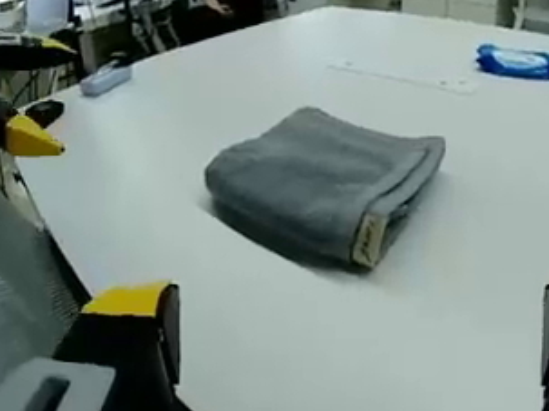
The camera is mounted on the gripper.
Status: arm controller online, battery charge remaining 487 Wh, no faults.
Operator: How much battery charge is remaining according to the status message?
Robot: The remaining battery charge is 487 Wh.
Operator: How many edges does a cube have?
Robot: A cube has 12 edges.
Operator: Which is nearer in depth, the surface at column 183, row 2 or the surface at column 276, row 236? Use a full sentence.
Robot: Between the surface at column 183, row 2 and the surface at column 276, row 236, the one that comes first in depth is the surface at column 276, row 236.
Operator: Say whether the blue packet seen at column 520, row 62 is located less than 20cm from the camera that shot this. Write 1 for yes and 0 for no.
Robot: 0
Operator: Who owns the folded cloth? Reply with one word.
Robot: Unknown
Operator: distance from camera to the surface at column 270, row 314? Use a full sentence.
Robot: The surface at column 270, row 314 is at a depth of 27.1cm.
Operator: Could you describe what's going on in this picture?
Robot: A folded grey cloth with a small tan label sits on a large white tabletop. A blue packet lies farther back, and black and yellow gripper parts show at the edges of the view. The background looks like a workspace with some equipment and furniture.
